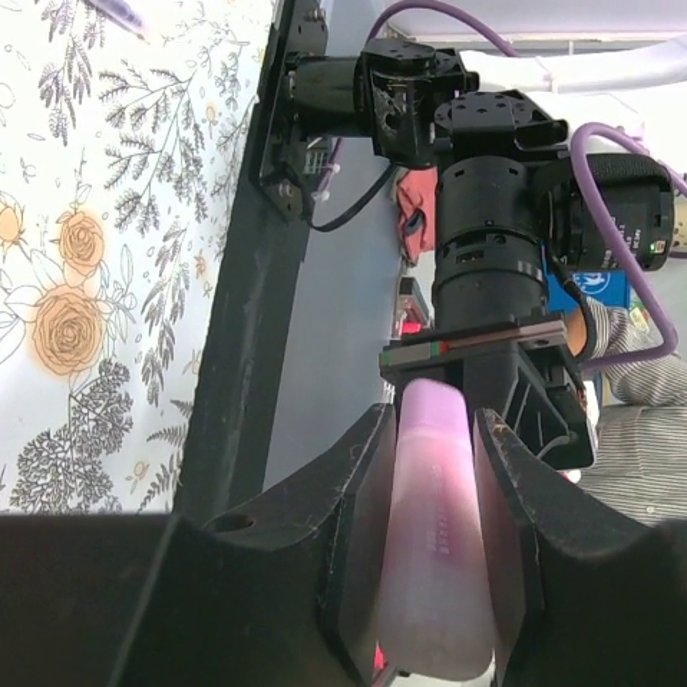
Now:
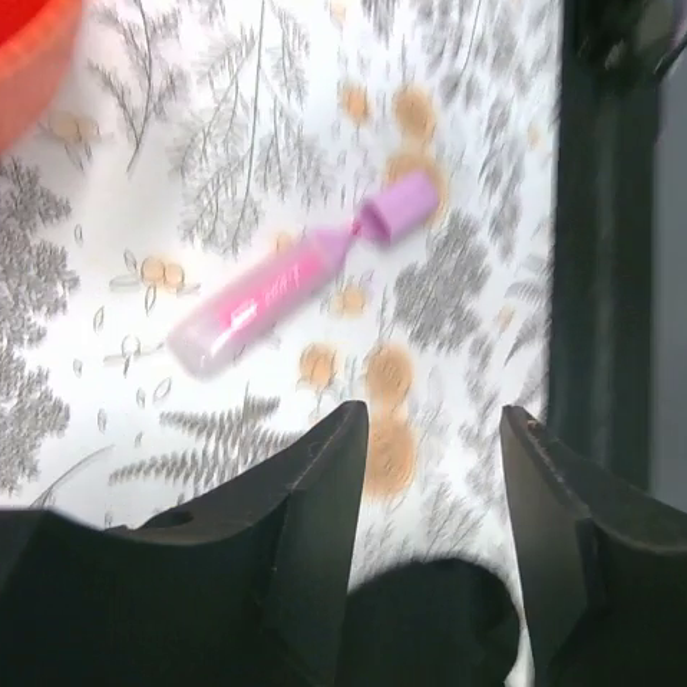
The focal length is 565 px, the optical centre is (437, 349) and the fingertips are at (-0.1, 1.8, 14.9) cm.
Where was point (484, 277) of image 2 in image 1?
[124, 430]
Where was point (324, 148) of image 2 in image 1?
out of view
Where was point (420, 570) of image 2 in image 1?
out of view
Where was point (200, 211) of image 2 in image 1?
out of view
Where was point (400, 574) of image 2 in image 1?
out of view
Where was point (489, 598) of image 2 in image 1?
out of view
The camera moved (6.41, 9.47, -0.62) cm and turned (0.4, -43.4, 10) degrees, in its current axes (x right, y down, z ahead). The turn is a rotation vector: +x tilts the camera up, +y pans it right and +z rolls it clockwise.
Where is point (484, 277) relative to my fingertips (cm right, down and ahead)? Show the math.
In image 1: (124, 430)
Lens distortion: small
With the camera's turn undone = (124, 430) rotated by (-0.4, 43.4, -10) degrees = (598, 438)
Shift in y = 438 - 277 = 161 px
Pixels from centre = 438 - 349 = 89 px
Depth = (focal length · move down - pixels from centre · move ahead) / shift = (565 · 9.47 - 89 · (-0.62)) / 161 = (5350.55 - (-55.18)) / 161 = 5405.73 / 161 = 33.6 cm
Right of the camera = (x - centre x) · depth / focal length = (484 - 437) · 33.6 / 565 = 2.8 cm
Down from the camera = (y - centre y) · depth / focal length = (277 - 349) · 33.6 / 565 = -4.3 cm
From the fingertips = (right, down, depth) - fingertips = (2.8, -4.3, 33.6) - (-0.1, 1.8, 14.9) = (2.9, -6.1, 18.7) cm
Is that point where the fingertips would close? no
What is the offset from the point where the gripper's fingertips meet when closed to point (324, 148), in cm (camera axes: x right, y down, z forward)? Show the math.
In image 1: out of view, so can't triangulate
Depth by eye ≈ 27.8 cm
Right of the camera = (x - centre x) · depth / focal length = (324 - 437) · 27.8 / 565 = -5.6 cm
Down from the camera = (y - centre y) · depth / focal length = (148 - 349) · 27.8 / 565 = -9.9 cm
From the fingertips = (right, down, depth) - fingertips = (-5.6, -9.9, 27.8) - (-0.1, 1.8, 14.9) = (-5.5, -11.7, 12.9) cm
Is that point where the fingertips would close? no
